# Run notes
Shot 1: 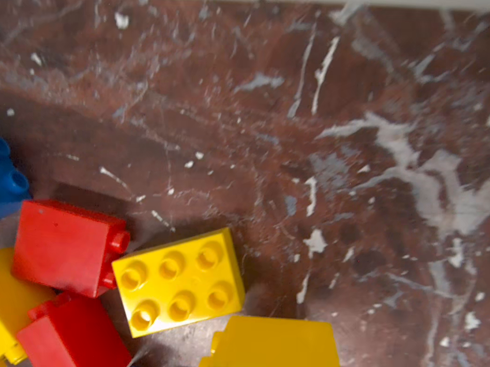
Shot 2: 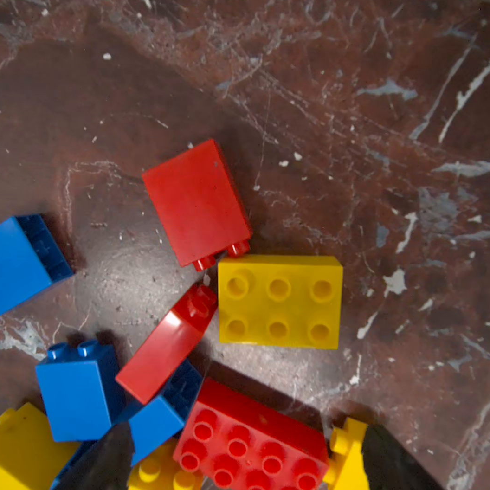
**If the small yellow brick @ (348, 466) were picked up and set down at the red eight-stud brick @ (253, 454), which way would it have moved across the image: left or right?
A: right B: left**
B

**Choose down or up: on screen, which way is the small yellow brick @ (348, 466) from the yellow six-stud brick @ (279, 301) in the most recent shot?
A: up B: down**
B

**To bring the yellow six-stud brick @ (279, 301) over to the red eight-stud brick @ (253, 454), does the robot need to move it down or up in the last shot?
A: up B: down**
B

